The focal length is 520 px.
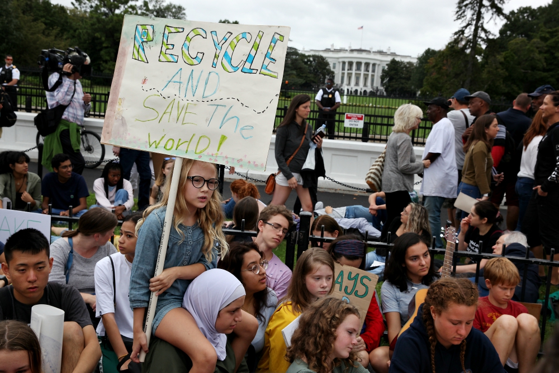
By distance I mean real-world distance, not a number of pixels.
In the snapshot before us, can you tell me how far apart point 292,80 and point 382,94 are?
34.9 metres

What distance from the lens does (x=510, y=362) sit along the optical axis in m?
3.74

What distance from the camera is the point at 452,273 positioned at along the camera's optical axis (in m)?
4.24

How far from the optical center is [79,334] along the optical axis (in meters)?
2.96

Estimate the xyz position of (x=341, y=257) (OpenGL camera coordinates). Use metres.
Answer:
(0.48, -0.55, -4.03)

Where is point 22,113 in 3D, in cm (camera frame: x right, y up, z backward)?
(-640, 181, -1291)

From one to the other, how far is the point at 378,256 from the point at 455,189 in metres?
1.81

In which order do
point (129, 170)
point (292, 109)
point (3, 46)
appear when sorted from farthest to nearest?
point (3, 46) → point (129, 170) → point (292, 109)

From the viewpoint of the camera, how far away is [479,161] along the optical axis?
21.3 feet

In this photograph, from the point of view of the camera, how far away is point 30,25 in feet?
131

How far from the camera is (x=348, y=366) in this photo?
2.88 m

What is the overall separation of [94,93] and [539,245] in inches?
458

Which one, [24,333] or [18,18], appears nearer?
[24,333]

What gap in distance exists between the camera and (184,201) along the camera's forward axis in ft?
8.95

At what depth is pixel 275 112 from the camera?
2646 mm

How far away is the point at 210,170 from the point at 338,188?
906 centimetres

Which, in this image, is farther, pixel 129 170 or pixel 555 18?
pixel 555 18

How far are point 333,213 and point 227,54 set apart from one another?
16.0ft

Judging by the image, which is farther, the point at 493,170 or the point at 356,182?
the point at 356,182

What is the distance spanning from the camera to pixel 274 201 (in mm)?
7156

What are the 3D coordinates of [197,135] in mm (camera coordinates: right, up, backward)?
(-414, 257, -2627)

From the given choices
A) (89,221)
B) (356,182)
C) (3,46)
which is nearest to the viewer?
(89,221)

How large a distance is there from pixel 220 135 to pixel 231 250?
1.03 m
